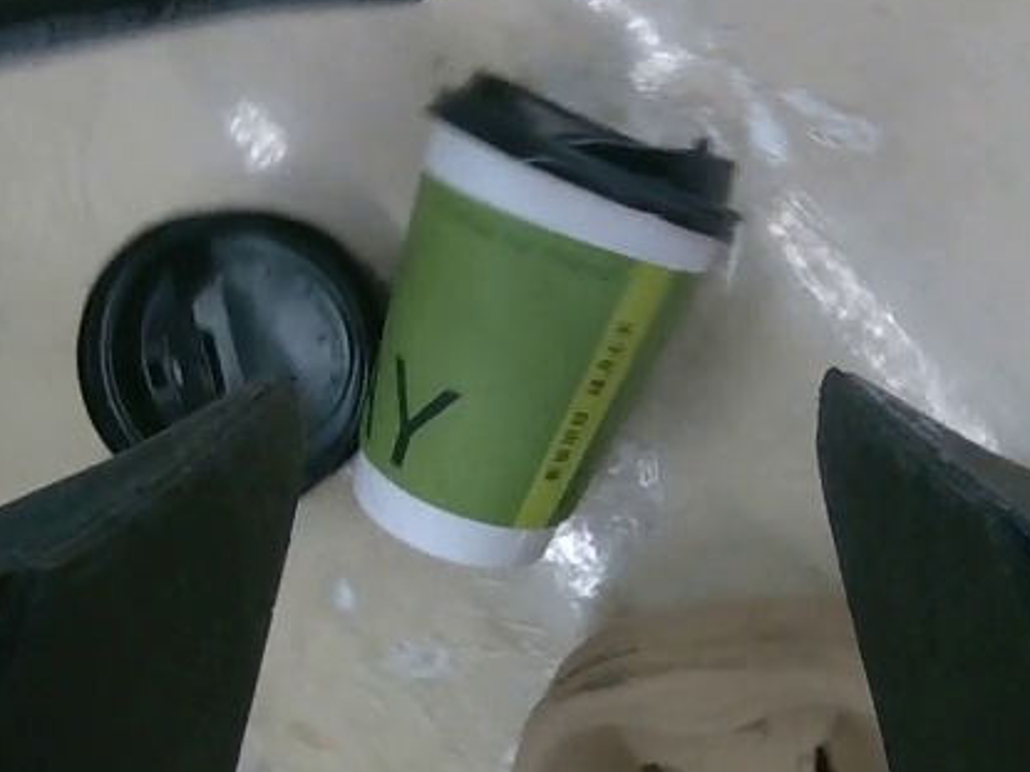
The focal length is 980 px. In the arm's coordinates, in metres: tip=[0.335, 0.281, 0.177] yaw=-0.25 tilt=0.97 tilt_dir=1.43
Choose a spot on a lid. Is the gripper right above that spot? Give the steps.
Lid: at (673, 184)
Going straight down, the gripper lands at: (631, 379)
Offset right in the image ≈ 0.013 m
Offset up in the image ≈ 0.048 m
Image right, in the arm's axes = (cos(yaw), sin(yaw)) = (cos(-0.25), sin(-0.25)) = (0.969, -0.247)
Image up, in the arm's axes = (-sin(yaw), cos(yaw)) = (0.247, 0.969)
Move = offset right × image right + offset up × image up = 0.013 × (0.969, -0.247) + 0.048 × (0.247, 0.969) = (0.024, 0.043) m
Target = tip + move = (0.335, 0.281) + (0.024, 0.043) = (0.359, 0.324) m
Length of the move = √(0.024² + 0.043²) = 0.049 m
Lined up (within 0.02 m)? 0.049 ≥ 0.02, so no
